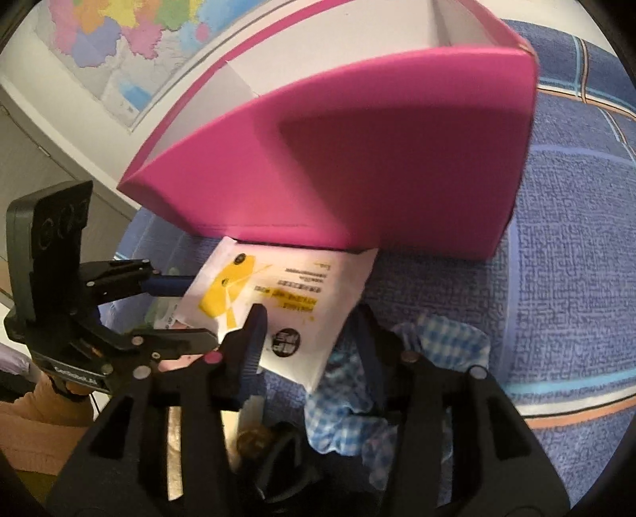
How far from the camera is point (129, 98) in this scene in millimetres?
405

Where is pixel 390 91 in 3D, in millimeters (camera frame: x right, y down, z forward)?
(18, -35, 44)

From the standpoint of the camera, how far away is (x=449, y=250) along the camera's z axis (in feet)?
0.347

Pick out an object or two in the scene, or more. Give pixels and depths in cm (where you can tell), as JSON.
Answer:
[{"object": "pink box", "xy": [357, 158], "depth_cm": 7.1}, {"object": "blue checked cloth", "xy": [433, 358]}, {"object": "blue striped cloth", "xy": [576, 278]}]

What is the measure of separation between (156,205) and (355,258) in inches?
6.87

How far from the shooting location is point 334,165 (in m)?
0.077

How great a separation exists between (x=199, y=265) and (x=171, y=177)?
4.79 inches

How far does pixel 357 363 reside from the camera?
0.364 feet

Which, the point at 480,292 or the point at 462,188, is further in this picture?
the point at 480,292

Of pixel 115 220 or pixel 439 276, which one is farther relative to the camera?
pixel 115 220

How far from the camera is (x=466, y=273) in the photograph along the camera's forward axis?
0.106m

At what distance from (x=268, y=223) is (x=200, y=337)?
0.265ft

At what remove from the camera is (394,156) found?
64mm

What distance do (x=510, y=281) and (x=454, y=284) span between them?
1.24 inches

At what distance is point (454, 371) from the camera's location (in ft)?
0.217

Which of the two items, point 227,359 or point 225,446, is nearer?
point 225,446

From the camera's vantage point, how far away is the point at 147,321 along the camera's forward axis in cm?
22.4

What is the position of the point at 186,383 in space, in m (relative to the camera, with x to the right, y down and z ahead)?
(-0.038, 0.041, 0.061)
